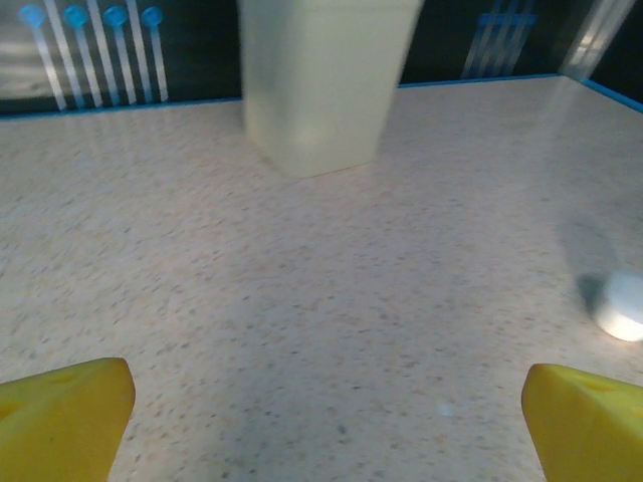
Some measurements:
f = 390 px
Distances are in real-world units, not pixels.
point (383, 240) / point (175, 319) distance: 6.9 inches
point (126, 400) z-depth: 3.7 inches
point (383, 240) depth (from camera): 13.1 inches
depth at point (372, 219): 13.9 inches
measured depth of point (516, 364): 10.2 inches
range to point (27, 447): 2.5 inches
